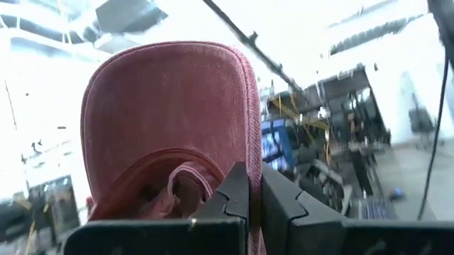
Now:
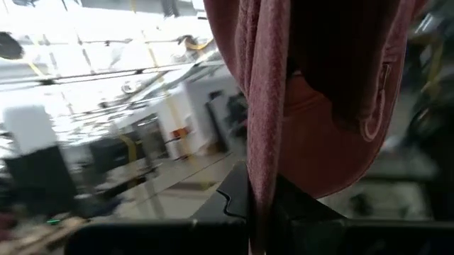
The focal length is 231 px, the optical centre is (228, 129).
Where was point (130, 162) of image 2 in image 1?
[27, 234]
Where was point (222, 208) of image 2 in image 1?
on the gripper
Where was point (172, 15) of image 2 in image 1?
hidden
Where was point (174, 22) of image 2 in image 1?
hidden
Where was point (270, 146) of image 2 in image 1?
moved
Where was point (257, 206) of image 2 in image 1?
on the gripper
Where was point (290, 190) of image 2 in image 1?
on the gripper
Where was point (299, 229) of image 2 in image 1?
on the gripper
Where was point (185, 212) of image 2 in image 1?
out of view
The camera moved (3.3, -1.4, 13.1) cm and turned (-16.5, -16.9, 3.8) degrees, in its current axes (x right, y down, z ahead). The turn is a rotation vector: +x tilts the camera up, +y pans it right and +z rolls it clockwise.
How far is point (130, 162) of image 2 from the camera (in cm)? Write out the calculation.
Same point in image 1: (27, 234)
Lens distortion: small
Without the rotation = (27, 234) rotated by (16.5, 16.9, -3.8) degrees = (138, 158)
Shift in x = 138 - 130 = 8 px, too small to triangulate
Depth by eye: about 275.8 cm
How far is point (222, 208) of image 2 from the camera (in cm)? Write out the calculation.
Same point in image 1: it moves with the camera, so can't triangulate
Depth by eye: about 6.4 cm
